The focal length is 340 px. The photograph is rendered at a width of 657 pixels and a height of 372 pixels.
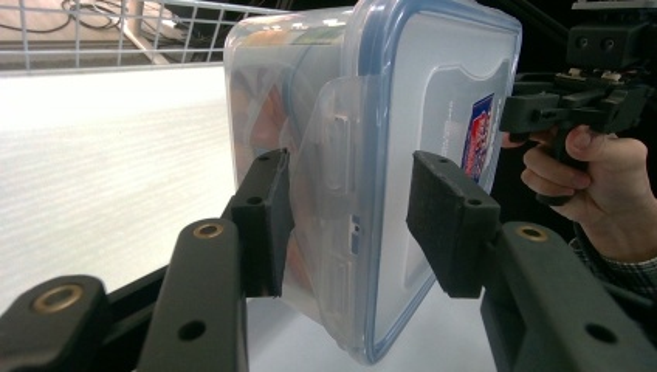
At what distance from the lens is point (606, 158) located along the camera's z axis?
24.6 cm

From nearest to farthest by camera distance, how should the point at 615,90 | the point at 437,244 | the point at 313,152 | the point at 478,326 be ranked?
the point at 437,244 < the point at 313,152 < the point at 615,90 < the point at 478,326

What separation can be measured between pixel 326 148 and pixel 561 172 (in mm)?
249

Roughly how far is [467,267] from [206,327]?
0.061 metres

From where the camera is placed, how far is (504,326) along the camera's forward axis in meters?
0.068

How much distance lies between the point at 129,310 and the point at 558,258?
0.284ft

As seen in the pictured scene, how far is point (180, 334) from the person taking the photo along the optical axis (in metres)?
0.051

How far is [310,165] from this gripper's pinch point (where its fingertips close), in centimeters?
2.2

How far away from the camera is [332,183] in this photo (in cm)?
11.2

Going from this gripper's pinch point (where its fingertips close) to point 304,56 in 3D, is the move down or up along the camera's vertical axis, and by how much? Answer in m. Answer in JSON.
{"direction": "up", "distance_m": 0.048}

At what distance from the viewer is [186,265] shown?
64 mm

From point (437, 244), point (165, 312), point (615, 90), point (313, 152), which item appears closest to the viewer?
point (165, 312)

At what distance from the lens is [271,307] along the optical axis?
0.386 metres

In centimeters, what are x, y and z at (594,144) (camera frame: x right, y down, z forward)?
(18.8, -2.8, 23.4)

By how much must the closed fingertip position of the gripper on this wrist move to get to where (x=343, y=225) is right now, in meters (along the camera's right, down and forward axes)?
(-0.005, 0.007, 0.001)

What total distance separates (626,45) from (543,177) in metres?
0.107

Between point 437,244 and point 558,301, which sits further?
point 437,244

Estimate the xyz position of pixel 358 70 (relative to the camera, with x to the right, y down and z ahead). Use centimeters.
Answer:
(0.9, -3.2, 9.4)

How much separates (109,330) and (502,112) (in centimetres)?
23.3

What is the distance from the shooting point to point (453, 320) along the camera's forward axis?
50.5 cm

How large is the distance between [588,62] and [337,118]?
26.1 cm

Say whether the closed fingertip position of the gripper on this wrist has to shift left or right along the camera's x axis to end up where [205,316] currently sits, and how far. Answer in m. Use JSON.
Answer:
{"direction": "left", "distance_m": 0.030}

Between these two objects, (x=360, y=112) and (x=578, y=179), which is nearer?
(x=360, y=112)

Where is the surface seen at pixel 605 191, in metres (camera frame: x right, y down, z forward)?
(0.220, 0.005, 0.263)

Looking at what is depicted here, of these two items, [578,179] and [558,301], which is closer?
[558,301]

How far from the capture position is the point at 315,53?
0.339 feet

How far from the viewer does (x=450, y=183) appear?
8.6 centimetres
